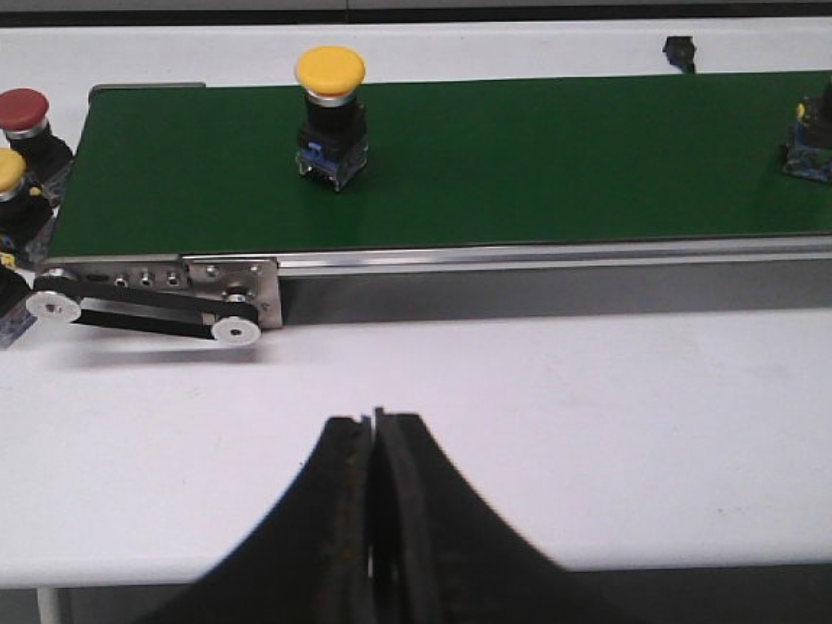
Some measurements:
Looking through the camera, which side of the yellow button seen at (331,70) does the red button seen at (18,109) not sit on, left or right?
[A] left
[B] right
B
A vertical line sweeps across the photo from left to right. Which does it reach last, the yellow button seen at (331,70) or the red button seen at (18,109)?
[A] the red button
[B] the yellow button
B
